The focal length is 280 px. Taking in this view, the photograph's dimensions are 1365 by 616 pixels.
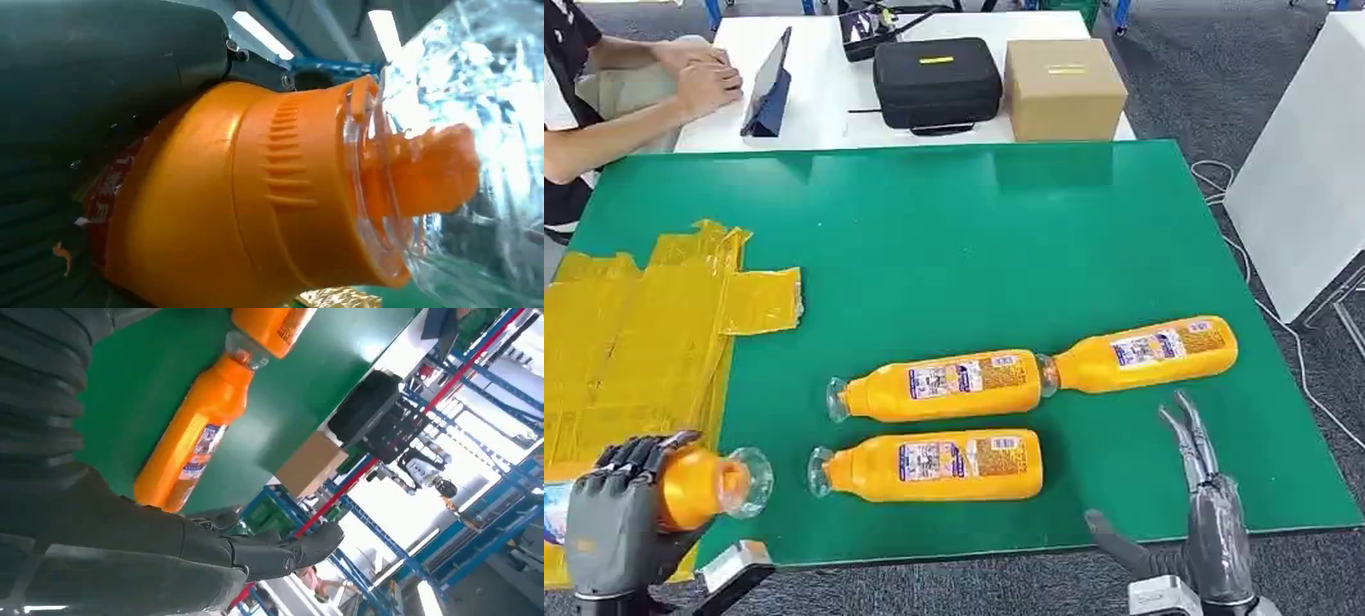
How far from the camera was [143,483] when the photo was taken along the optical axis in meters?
0.414

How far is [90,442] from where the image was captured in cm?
31.3

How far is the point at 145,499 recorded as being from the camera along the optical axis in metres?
0.419
